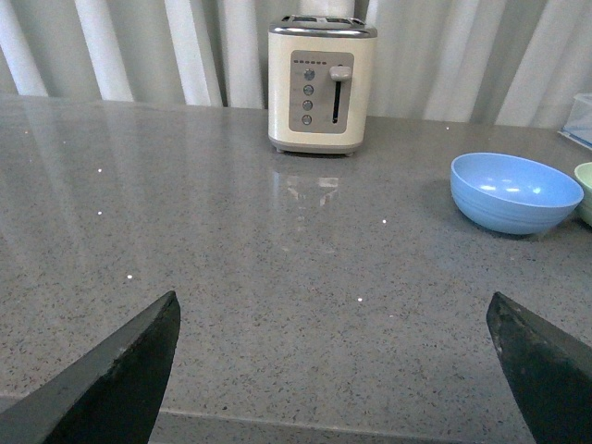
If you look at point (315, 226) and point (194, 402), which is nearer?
point (194, 402)

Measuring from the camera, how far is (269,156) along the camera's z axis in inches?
22.87

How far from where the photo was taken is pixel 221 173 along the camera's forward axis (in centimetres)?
52.5

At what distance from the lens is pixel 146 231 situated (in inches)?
15.46

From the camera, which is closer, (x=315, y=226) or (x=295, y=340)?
(x=295, y=340)

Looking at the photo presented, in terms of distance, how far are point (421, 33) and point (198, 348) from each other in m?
0.715

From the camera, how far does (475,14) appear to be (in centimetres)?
65.8

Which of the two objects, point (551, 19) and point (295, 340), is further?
point (551, 19)

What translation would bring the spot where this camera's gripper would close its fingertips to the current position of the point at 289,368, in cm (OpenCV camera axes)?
(-1.3, 7.6, 15.2)

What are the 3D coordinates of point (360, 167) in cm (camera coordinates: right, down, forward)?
(9.7, -8.9, 55.6)

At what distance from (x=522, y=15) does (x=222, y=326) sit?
0.777m

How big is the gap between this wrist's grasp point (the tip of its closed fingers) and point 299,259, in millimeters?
257

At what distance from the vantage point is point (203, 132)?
0.672m

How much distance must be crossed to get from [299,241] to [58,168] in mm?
383

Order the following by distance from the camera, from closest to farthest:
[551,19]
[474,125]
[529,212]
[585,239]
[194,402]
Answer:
[194,402] → [529,212] → [585,239] → [551,19] → [474,125]

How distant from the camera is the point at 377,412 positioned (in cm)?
22.9

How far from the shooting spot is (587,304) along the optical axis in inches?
12.42

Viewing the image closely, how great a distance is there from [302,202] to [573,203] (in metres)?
0.283

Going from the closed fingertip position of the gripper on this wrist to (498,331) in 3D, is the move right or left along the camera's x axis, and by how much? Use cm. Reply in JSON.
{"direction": "right", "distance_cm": 4.4}

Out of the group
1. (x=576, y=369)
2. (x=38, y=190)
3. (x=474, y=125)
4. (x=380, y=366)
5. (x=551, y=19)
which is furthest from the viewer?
(x=474, y=125)

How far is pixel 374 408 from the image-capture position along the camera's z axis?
0.758ft

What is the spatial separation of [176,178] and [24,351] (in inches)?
11.48

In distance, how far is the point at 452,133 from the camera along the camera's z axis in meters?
0.724

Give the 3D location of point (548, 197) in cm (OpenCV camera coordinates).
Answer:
(28.8, -3.4, 41.7)

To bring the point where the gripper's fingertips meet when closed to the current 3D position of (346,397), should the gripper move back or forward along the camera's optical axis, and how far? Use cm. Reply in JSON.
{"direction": "forward", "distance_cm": 13.5}

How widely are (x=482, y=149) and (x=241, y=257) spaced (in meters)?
0.514

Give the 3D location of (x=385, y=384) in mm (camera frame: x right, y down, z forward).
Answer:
(60, 105, 245)
